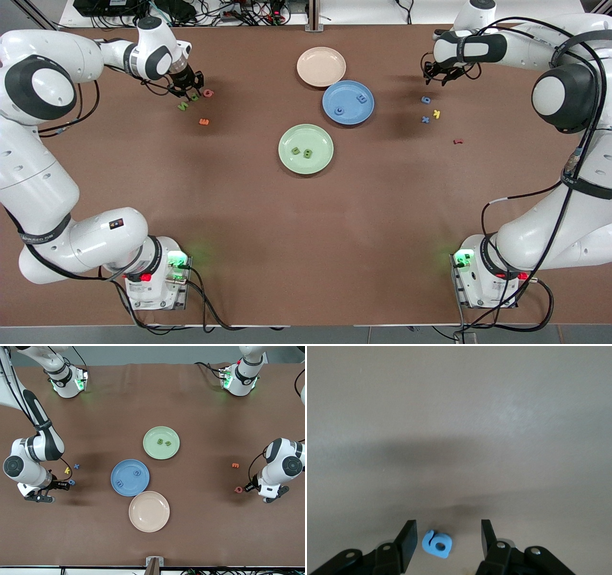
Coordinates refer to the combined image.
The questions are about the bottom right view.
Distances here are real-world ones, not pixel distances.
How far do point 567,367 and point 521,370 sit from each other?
0.152 ft

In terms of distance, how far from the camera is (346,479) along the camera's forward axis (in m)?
0.201

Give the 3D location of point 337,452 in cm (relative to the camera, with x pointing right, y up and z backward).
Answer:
(-13.3, 0.9, -19.7)

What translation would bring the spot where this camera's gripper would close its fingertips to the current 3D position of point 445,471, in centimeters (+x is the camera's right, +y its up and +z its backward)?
(-0.6, 4.9, -3.5)

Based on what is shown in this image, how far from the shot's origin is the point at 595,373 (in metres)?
0.184

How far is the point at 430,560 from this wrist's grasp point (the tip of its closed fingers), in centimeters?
7.9

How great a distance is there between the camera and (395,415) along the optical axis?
0.191 m

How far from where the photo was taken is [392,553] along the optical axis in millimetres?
107

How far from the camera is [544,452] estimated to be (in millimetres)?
195

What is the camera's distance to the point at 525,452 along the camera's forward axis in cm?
19.5

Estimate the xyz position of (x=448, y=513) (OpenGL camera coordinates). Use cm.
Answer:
(-1.4, -5.8, -20.6)

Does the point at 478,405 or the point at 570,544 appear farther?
the point at 570,544

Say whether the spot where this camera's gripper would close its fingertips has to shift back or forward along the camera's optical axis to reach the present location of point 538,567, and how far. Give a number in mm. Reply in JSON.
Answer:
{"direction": "back", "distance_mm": 71}

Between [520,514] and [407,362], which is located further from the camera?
[520,514]

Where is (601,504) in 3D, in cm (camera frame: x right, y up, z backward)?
(15.7, -4.8, -20.3)

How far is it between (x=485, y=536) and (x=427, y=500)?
92mm

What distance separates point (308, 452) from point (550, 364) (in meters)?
0.268

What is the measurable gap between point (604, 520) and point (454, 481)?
0.573 feet

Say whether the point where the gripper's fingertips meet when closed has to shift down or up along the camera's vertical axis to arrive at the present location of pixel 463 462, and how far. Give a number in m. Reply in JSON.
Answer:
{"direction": "up", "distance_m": 0.058}

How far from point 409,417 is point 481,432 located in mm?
77

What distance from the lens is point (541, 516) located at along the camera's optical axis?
0.673ft

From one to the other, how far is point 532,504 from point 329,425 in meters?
0.234

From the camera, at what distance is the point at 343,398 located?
0.621 feet

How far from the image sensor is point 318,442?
196 millimetres
